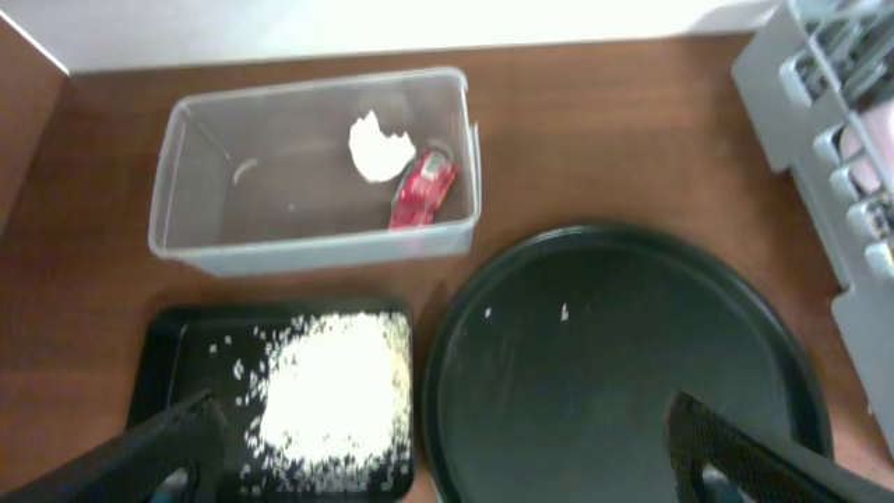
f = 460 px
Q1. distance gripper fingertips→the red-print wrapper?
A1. around 17.7 inches

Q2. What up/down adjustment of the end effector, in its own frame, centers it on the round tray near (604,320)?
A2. down 7.7 inches

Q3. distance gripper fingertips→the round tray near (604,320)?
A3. around 15.9 inches

